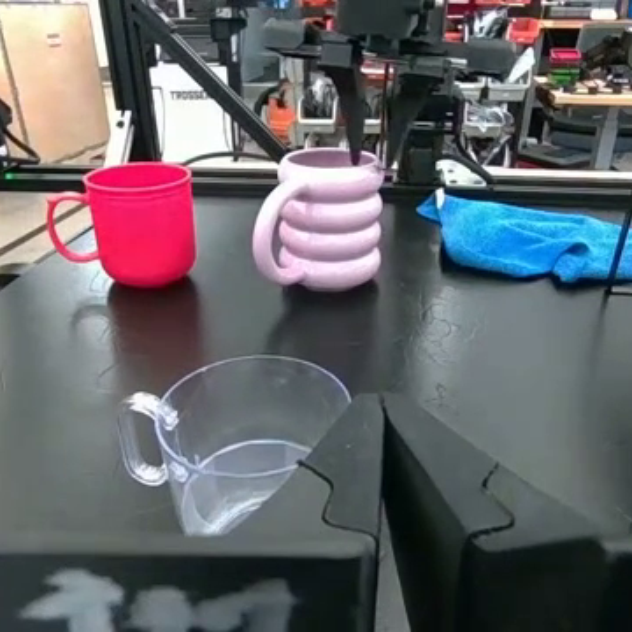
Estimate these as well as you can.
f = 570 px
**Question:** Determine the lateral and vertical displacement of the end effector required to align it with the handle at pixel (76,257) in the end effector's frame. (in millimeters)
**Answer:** left: 227 mm, then down: 68 mm

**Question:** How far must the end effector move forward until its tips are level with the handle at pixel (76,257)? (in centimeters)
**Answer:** 38.2 cm

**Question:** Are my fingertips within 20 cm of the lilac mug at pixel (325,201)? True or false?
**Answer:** false

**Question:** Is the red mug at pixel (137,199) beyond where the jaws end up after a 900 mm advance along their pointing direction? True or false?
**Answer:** false

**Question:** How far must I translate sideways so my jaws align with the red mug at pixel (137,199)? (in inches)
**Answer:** left: 6.2 in

